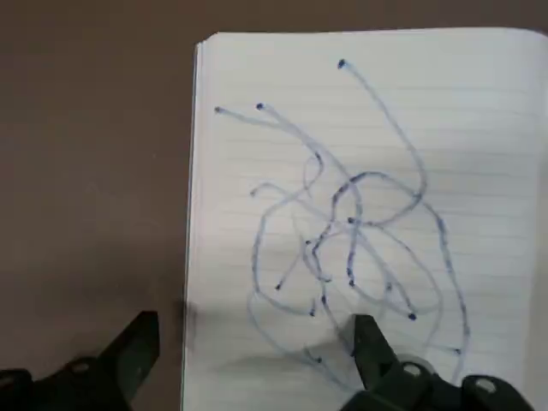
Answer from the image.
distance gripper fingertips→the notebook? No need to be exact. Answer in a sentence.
Right now, the notebook is 3 inches from the gripper tips.

